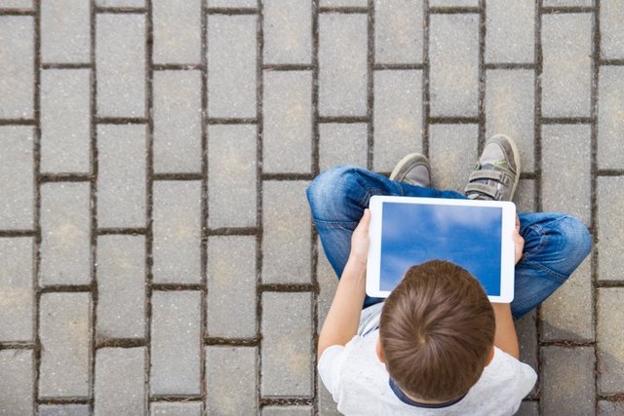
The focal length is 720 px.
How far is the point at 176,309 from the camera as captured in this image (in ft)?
10.4

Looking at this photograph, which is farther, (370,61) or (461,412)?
(370,61)

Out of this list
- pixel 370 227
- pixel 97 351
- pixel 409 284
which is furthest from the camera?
pixel 97 351

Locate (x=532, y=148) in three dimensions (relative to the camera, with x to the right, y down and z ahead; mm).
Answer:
(982, -264, 3195)

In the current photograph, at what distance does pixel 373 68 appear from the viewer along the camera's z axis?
10.4 ft

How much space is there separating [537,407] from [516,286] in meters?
0.71

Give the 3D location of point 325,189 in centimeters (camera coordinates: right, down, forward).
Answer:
(5, -7, 279)

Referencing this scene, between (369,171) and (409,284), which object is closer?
(409,284)

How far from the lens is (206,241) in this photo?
3174 millimetres

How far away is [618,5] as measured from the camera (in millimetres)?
3189

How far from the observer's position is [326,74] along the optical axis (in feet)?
10.4

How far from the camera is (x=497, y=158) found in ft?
10.1

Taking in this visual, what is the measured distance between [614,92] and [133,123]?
2140mm

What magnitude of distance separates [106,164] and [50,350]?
857mm

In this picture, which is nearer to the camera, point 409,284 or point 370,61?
point 409,284

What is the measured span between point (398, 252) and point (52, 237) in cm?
156

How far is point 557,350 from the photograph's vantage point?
10.4ft

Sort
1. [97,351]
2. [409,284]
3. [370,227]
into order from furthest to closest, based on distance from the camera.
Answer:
[97,351]
[370,227]
[409,284]

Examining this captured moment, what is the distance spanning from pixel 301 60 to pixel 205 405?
1584 millimetres

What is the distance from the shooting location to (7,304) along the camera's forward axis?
3.17 m

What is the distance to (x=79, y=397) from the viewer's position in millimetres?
3166

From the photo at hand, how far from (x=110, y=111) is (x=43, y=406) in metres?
1.33

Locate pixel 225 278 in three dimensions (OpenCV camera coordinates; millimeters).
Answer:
(-380, 310, 3170)
